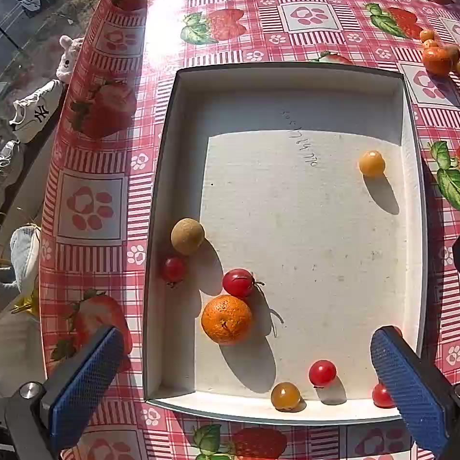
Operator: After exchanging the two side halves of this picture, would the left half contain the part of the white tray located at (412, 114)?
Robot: yes
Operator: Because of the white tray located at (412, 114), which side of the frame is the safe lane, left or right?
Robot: left
